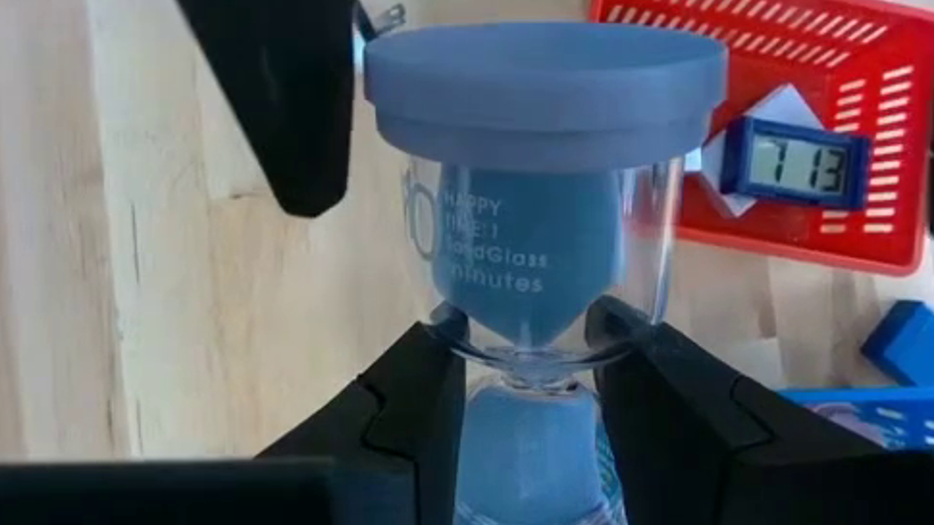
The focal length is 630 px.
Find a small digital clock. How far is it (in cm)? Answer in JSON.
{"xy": [792, 158], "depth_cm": 28.0}
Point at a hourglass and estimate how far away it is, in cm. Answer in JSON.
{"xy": [542, 250], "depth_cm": 7.2}
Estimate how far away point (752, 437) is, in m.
0.06
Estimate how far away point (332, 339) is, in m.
0.29
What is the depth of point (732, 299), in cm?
30.7
